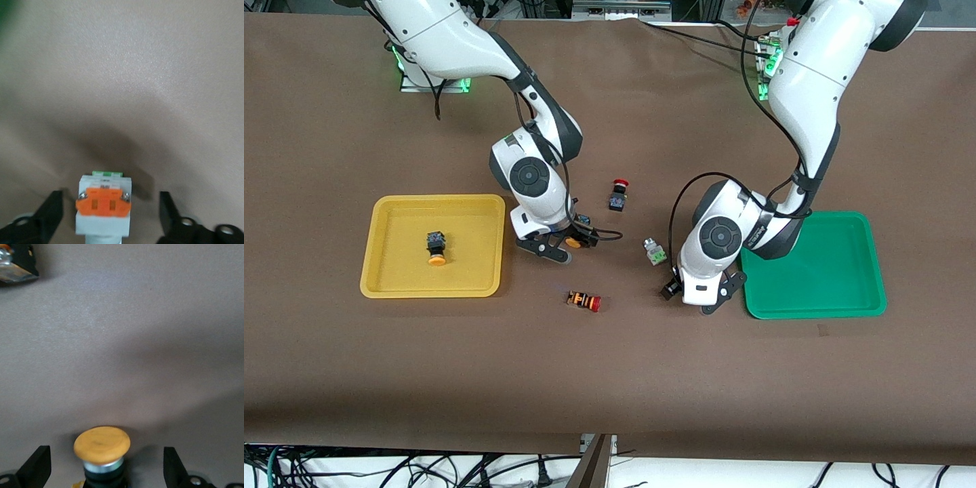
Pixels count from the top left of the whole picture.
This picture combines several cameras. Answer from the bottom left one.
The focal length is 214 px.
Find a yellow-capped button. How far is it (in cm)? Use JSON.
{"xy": [102, 448], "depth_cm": 14.2}
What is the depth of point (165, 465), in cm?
14.1
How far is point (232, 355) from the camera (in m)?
0.144
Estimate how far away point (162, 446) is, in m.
0.163
